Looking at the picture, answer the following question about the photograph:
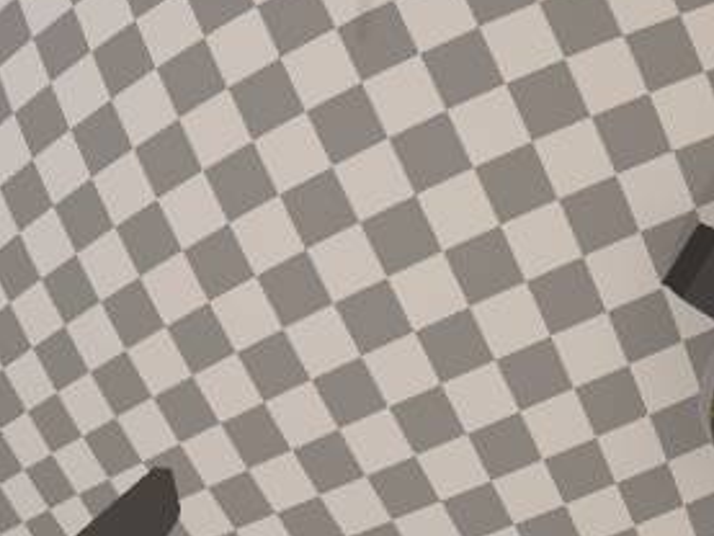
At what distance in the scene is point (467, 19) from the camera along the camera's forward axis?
204 millimetres

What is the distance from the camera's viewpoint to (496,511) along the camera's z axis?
9.05 inches

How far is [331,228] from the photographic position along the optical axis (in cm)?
22.3

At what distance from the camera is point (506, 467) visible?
22.6cm

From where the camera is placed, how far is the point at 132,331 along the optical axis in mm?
244

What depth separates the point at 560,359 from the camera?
0.709 feet

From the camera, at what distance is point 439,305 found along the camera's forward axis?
0.22m
